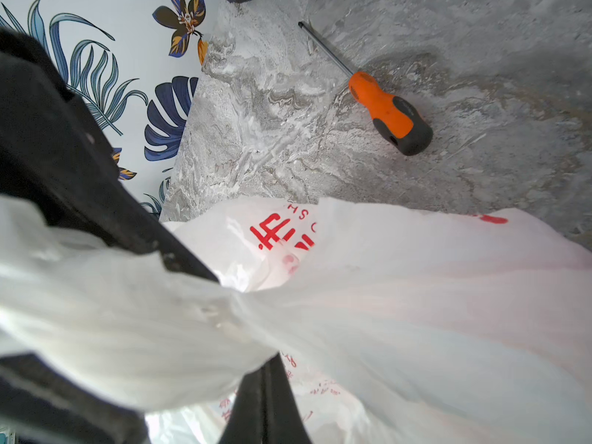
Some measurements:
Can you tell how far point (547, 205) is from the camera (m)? About 0.204 m.
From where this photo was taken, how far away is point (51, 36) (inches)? Point (51, 36) sits about 14.6 in away.
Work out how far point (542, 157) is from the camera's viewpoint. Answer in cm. Maybe 20.7 cm.
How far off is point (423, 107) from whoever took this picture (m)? About 0.254 m.
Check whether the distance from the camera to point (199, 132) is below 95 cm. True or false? True
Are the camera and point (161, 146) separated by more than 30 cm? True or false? True
